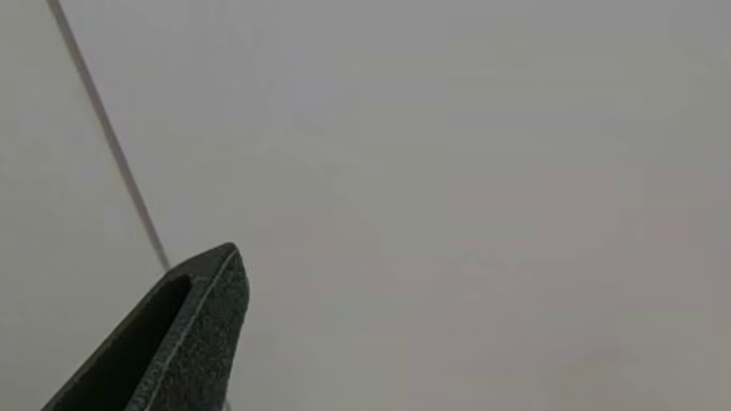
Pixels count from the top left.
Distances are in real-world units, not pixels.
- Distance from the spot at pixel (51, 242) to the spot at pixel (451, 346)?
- around 21.3 cm
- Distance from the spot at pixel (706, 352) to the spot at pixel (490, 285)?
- around 13.1 cm
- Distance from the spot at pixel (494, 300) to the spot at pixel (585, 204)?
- around 7.8 cm
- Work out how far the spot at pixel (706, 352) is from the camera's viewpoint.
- around 45.7 cm
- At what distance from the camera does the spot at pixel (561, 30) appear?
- around 36.3 cm
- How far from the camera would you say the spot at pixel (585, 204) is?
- around 41.1 cm
